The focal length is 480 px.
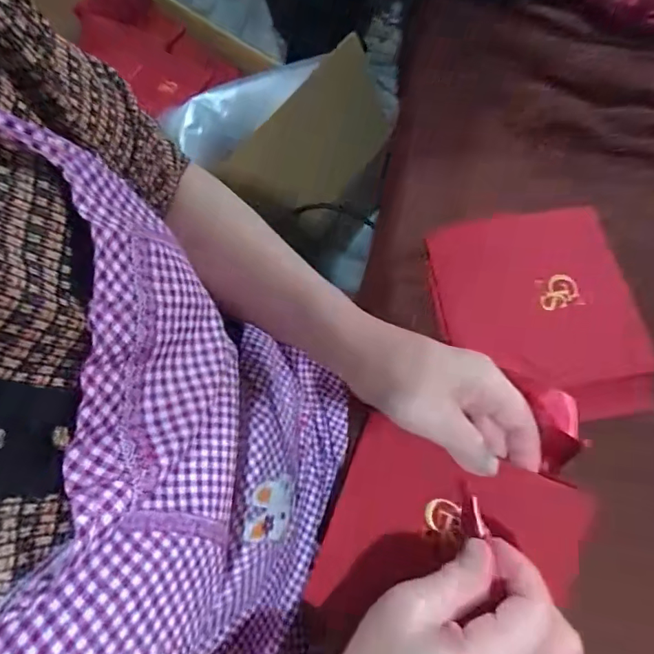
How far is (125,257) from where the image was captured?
8.20 inches

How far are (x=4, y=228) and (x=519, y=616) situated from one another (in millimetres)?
279

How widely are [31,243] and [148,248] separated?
0.053m

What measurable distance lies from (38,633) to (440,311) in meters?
0.309

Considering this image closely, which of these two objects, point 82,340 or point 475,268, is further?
point 475,268

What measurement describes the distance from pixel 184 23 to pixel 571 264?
86.6 cm

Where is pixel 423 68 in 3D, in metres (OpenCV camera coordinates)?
(0.127, -0.342, 0.597)

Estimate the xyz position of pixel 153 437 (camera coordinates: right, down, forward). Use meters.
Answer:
(-0.078, 0.048, 0.222)

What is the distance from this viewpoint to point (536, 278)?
1.242 ft

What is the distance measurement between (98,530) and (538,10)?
58.3cm

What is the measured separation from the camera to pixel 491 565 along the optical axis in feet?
0.875

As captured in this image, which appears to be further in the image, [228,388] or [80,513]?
[228,388]

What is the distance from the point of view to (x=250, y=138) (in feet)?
2.663

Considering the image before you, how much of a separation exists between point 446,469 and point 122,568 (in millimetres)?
225

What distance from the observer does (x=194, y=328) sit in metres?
0.256

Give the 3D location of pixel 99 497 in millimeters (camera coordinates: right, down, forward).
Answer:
(-85, 62, 186)

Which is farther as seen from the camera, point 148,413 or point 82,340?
point 148,413

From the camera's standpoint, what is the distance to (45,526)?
0.629ft

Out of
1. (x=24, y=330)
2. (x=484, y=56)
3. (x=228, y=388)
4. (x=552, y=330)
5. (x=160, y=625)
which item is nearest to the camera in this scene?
(x=24, y=330)

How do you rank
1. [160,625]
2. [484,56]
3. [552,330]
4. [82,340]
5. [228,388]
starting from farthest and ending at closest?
1. [484,56]
2. [552,330]
3. [228,388]
4. [160,625]
5. [82,340]

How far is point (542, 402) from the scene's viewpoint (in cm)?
29.5

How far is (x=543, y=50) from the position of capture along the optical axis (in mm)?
487

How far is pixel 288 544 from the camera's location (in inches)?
14.78
